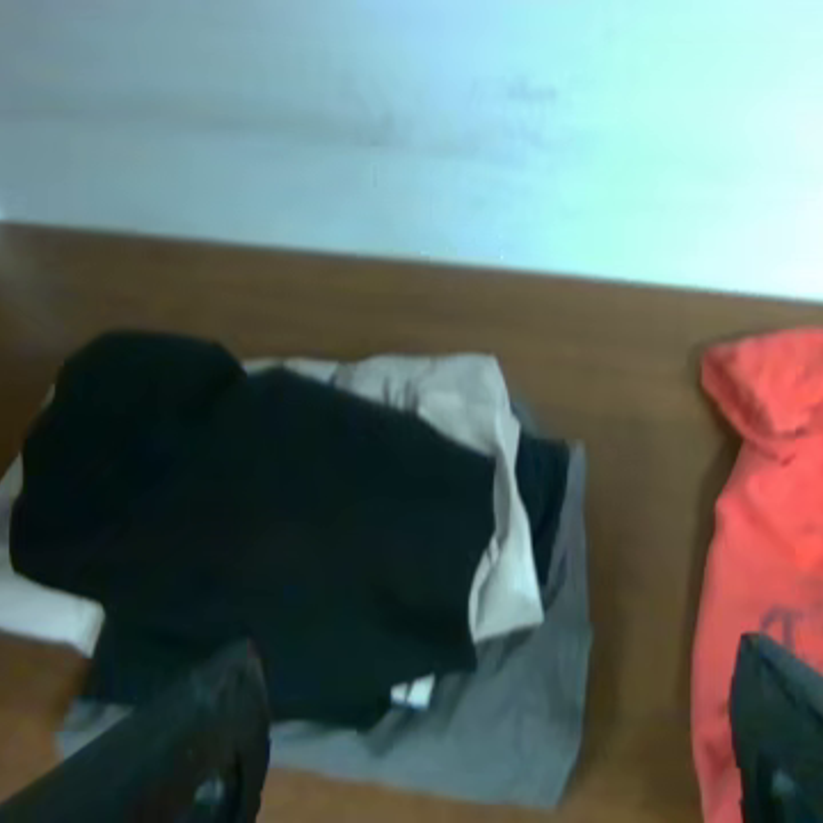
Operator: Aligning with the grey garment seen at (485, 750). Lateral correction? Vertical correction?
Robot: left 1.0 cm; down 25.3 cm
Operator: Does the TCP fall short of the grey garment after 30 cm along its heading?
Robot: no
